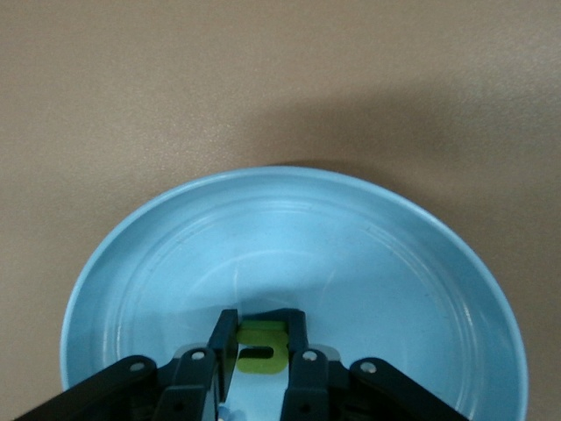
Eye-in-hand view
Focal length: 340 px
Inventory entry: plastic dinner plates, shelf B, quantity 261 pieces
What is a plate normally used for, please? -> Serving or holding food
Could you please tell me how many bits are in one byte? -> Eight bits
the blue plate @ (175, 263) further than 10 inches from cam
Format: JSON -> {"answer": false}
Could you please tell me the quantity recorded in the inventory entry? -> 261 pieces
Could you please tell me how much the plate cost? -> I'm sorry, but the plate's price can't be determined from a photo.
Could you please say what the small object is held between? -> It is held between the two black gripper fingers, over the plate.
